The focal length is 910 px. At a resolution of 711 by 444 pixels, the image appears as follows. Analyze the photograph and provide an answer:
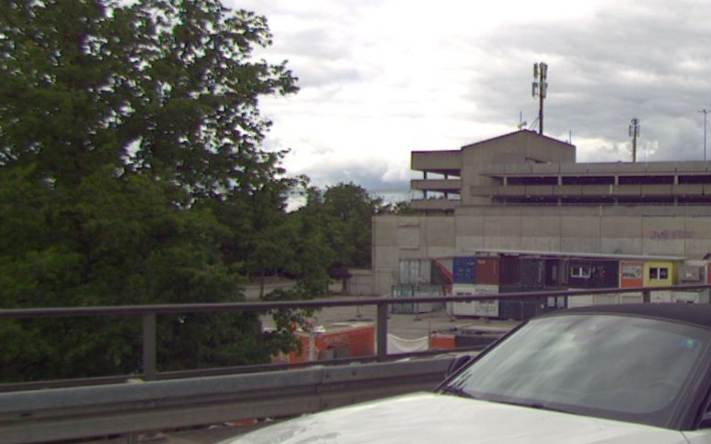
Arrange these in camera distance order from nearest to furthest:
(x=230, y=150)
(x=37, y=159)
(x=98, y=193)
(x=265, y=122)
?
(x=98, y=193), (x=37, y=159), (x=265, y=122), (x=230, y=150)

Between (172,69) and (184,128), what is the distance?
1133mm

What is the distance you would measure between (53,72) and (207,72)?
11.8ft

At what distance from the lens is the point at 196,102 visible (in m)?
19.6

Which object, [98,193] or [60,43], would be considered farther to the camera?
[60,43]

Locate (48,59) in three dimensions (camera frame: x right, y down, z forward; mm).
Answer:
(-5239, -2736, 17542)

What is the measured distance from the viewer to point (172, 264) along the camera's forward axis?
16.5 m

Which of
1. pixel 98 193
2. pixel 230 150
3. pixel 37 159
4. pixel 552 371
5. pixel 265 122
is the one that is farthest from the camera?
pixel 230 150

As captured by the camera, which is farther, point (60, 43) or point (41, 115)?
point (60, 43)

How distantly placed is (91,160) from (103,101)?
1.39 m

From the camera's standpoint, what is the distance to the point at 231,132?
69.8 feet

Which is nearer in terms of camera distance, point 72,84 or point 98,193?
point 98,193

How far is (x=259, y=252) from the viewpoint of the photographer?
737 inches

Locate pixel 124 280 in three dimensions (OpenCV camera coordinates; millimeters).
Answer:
(-3937, 1017, 17115)

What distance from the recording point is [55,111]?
17.2 m

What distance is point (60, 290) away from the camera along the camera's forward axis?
17.3m

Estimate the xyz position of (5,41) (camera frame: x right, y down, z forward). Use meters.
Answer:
(-6.44, -3.25, 19.09)

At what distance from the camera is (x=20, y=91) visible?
16590 millimetres

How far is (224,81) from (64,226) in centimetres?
488

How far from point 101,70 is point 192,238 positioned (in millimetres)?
3375

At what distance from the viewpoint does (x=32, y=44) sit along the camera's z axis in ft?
58.1

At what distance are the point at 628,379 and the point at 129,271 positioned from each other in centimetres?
1360

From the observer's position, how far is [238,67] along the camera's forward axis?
69.1ft
